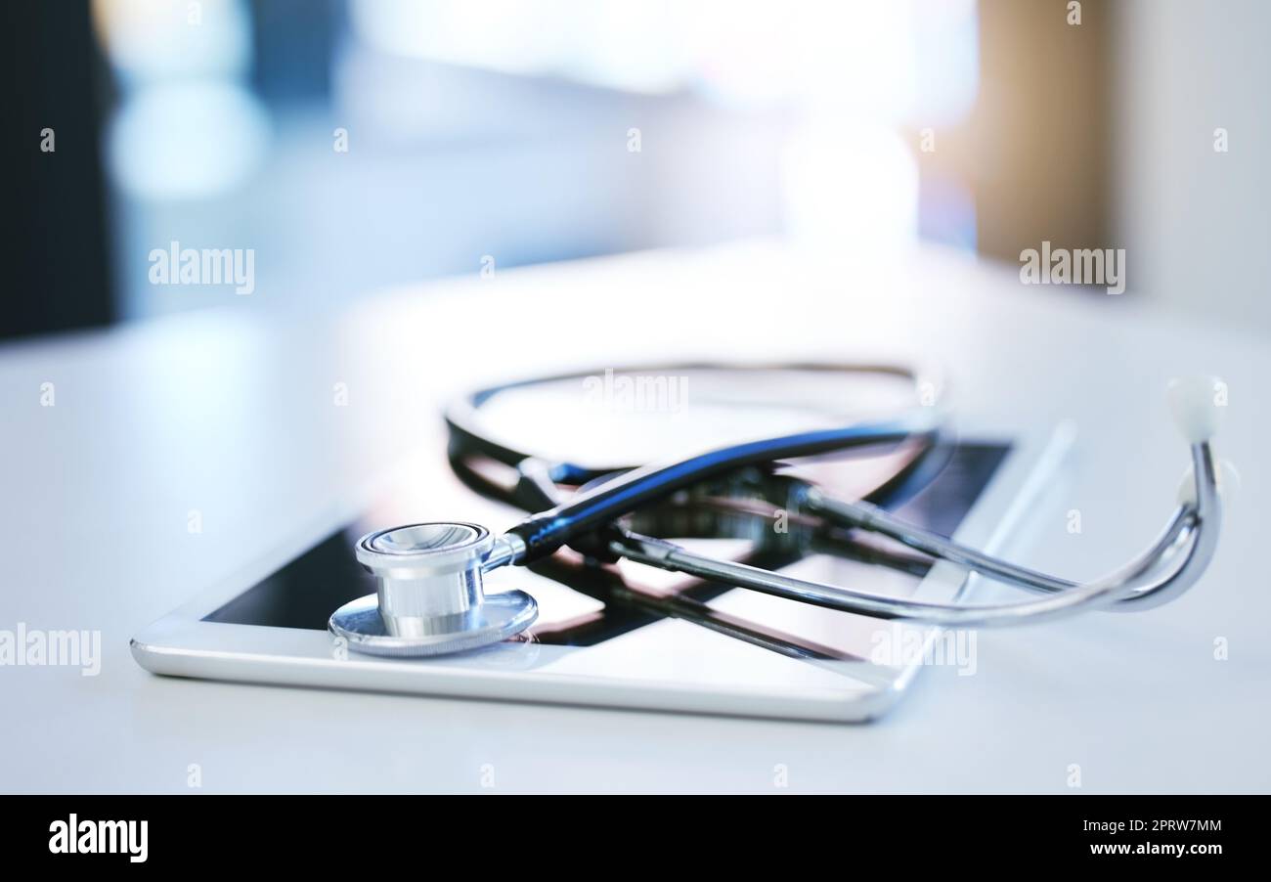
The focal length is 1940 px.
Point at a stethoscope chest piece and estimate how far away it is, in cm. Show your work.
Pixel: (430, 594)
Edge pixels: (330, 617), (526, 594)
Size in pixels = √((526 − 330)² + (617 − 594)²) = 197 px
True size ≈ 4.5 cm
Depth = focal length × true size / size in pixels = 1940 × 4.5 / 197 = 44.3 cm
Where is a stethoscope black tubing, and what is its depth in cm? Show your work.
Pixel: (660, 474)
Edge pixels: (454, 455), (923, 420)
Size in pixels = √((923 − 454)² + (455 − 420)²) = 470 px
True size ≈ 12.5 cm
Depth = focal length × true size / size in pixels = 1940 × 12.5 / 470 = 51.6 cm
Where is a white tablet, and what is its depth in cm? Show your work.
Pixel: (622, 609)
Edge pixels: (132, 647), (1003, 539)
Size in pixels = √((1003 − 132)² + (647 − 539)²) = 878 px
True size ≈ 21.0 cm
Depth = focal length × true size / size in pixels = 1940 × 21.0 / 878 = 46.4 cm
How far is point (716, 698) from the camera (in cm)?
42.6
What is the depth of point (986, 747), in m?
0.418
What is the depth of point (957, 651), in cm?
46.6
